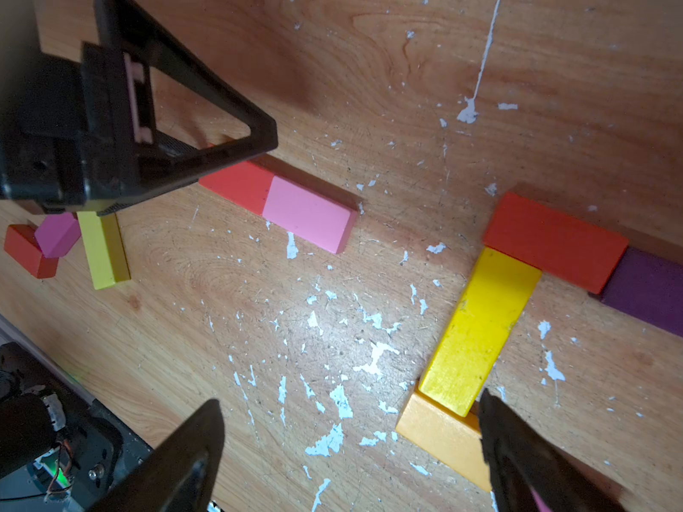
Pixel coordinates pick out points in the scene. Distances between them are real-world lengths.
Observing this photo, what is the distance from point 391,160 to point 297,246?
87 mm

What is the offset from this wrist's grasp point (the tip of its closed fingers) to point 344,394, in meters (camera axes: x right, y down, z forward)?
(-0.001, 0.044, 0.112)

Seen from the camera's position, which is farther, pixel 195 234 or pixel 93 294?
pixel 93 294

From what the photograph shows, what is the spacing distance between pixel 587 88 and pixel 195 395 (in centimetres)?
34.3

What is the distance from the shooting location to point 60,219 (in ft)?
0.921

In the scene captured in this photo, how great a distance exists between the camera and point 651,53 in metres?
0.134

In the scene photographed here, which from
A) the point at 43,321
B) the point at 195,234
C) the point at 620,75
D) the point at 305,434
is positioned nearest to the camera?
the point at 620,75

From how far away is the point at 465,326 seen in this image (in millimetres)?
162

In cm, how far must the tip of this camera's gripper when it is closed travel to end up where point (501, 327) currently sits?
10.3

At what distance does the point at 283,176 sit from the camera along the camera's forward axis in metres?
0.210

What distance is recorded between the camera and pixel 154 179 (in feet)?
0.385

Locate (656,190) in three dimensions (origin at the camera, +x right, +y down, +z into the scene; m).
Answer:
(0.159, -0.031, 0.138)

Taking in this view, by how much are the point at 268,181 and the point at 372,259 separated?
87mm

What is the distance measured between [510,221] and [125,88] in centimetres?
17.8

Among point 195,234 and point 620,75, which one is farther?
point 195,234

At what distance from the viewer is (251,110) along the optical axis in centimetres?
15.0

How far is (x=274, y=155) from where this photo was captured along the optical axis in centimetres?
21.2

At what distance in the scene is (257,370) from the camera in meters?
0.234

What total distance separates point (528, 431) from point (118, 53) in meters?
0.171

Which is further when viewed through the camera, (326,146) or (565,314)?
(326,146)

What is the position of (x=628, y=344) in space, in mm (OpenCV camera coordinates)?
(153, 44, 148)

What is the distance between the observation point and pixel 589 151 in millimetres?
146

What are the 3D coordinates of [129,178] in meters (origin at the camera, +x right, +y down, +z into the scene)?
(-0.078, -0.027, 0.108)

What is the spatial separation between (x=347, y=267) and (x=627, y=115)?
171mm

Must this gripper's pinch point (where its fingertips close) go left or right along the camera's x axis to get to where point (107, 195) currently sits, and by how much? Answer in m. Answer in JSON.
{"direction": "left", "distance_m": 0.089}

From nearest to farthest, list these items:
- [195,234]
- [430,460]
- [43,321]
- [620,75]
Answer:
1. [620,75]
2. [430,460]
3. [195,234]
4. [43,321]

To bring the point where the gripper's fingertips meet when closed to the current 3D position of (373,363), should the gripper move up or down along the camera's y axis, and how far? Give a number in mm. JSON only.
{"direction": "down", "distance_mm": 20}
